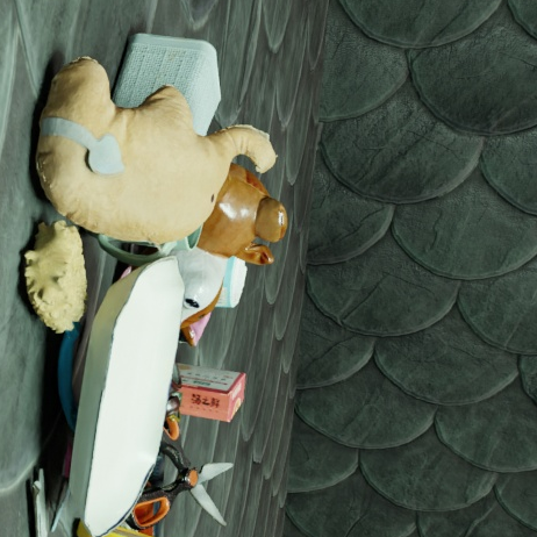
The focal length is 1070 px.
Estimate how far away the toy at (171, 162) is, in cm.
89.5
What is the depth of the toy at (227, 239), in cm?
110.9
